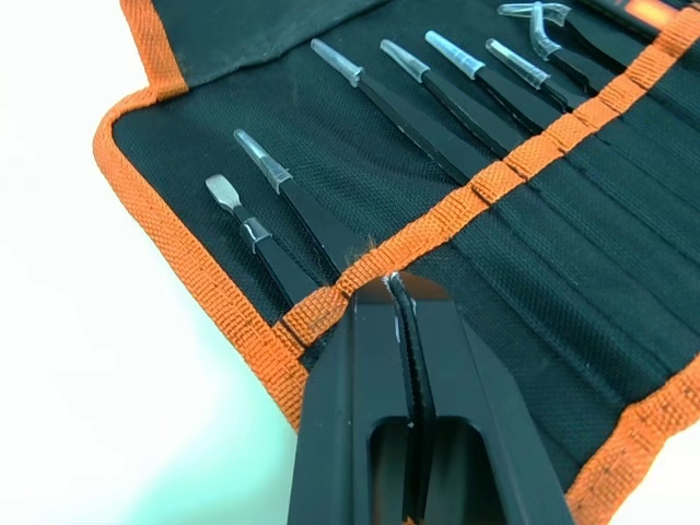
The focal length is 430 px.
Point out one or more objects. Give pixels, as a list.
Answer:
- orange band [482, 193]

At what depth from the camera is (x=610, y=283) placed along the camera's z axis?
10.6cm

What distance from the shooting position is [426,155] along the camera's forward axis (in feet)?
0.428

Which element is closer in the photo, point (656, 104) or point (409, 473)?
point (409, 473)

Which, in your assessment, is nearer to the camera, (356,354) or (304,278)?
(356,354)

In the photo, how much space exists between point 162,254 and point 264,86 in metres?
0.068

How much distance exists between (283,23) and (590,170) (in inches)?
4.37

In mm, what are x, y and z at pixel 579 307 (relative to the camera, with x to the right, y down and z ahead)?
(55, 11, 101)

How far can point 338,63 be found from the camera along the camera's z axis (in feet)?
0.475

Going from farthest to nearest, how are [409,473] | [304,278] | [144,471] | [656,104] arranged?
[656,104] > [304,278] > [144,471] > [409,473]

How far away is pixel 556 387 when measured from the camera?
0.096 meters

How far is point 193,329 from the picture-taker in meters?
0.100

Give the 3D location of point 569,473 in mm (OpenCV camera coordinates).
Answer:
(44, 43, 86)

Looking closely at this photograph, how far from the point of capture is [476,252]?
4.39 inches

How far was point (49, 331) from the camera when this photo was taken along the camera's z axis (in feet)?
0.331

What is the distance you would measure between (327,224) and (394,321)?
50 mm

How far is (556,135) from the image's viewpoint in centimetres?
12.5

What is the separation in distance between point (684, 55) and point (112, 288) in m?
0.183
